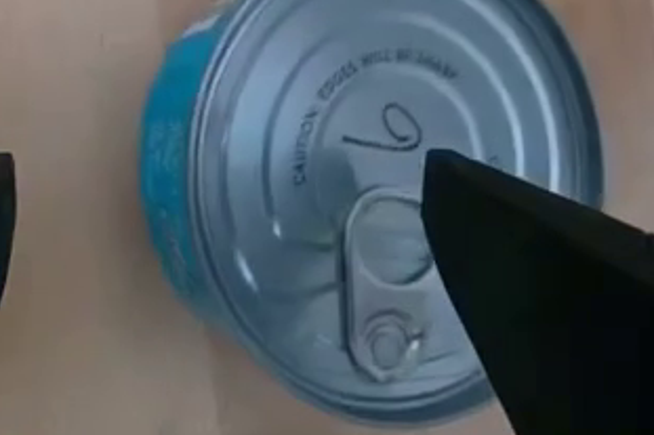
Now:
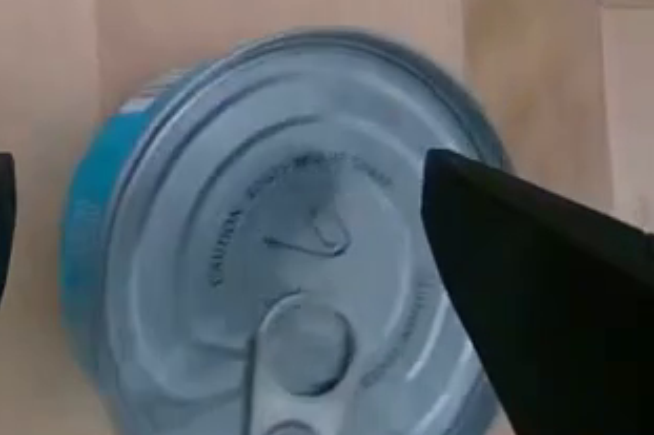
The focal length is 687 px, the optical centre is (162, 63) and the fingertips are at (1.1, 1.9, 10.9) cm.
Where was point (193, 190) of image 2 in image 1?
[268, 98]
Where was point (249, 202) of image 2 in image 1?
[322, 104]
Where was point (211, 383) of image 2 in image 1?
[309, 278]
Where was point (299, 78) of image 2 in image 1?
out of view
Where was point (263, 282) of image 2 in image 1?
[345, 178]
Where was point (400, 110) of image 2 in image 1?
[456, 4]
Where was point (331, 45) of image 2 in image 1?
out of view
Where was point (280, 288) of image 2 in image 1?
[361, 183]
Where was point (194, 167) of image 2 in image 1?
[266, 76]
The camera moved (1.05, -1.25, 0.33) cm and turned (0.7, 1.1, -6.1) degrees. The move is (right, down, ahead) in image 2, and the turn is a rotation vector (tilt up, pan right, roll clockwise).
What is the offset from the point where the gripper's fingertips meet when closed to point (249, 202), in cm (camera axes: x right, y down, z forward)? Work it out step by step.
Match in image 1: (322, 104)
Lens distortion: small
Corrected for the turn = (322, 104) rotated by (-0.7, -1.1, 6.1) degrees = (303, 128)
Parallax in y = 128 − 202 = -74 px
Pixels from centre = 128 − 63 = 65 px
Depth = (focal length × move down − pixels from centre × move ahead) ÷ parallax = (687 × (-1.25) − 65 × 0.33) ÷ (-74) = (-858.75 − 21.45) ÷ (-74) = -880.2 ÷ (-74) = 11.9 cm
Right of the camera = (x − centre x) × depth ÷ focal length = (249 − 162) × 11.9 ÷ 687 = 1.5 cm
Down from the camera = (y − centre y) × depth ÷ focal length = (202 − 63) × 11.9 ÷ 687 = 2.4 cm
From the fingertips = (right, down, depth) − fingertips = (1.5, 2.4, 11.9) − (1.1, 1.9, 10.9) = (0.4, 0.5, 1.0) cm
Would closing now pinch that exact spot? maybe
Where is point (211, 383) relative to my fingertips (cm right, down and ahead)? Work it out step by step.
Match in image 1: (309, 278)
Lens distortion: small
Corrected for the turn = (309, 278) rotated by (-0.7, -1.1, 6.1) degrees = (272, 300)
Parallax in y = 300 − 383 = -83 px
Pixels from centre = 300 − 63 = 237 px
Depth = (focal length × move down − pixels from centre × move ahead) ÷ parallax = (687 × (-1.25) − 237 × 0.33) ÷ (-83) = (-858.75 − 78.21) ÷ (-83) = -936.96 ÷ (-83) = 11.3 cm
Right of the camera = (x − centre x) × depth ÷ focal length = (211 − 162) × 11.3 ÷ 687 = 0.8 cm
Down from the camera = (y − centre y) × depth ÷ focal length = (383 − 63) × 11.3 ÷ 687 = 5.3 cm
From the fingertips = (right, down, depth) − fingertips = (0.8, 5.3, 11.3) − (1.1, 1.9, 10.9) = (-0.3, 3.4, 0.4) cm
Would closing now pinch that exact spot? no
